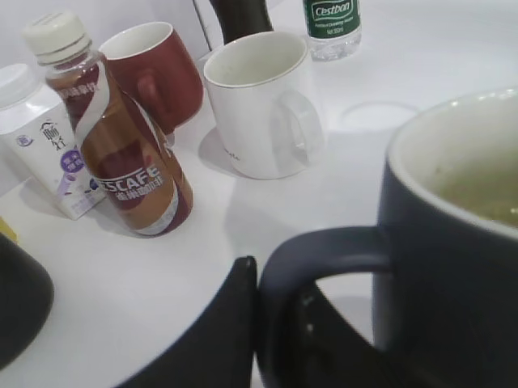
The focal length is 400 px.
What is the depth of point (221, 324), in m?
0.081
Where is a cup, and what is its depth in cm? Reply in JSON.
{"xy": [454, 267], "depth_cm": 7.8}
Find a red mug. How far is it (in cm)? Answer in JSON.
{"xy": [153, 73], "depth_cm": 37.0}
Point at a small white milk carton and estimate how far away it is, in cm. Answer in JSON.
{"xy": [45, 153], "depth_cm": 30.5}
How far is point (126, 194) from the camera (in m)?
0.272
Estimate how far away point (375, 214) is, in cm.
26.9
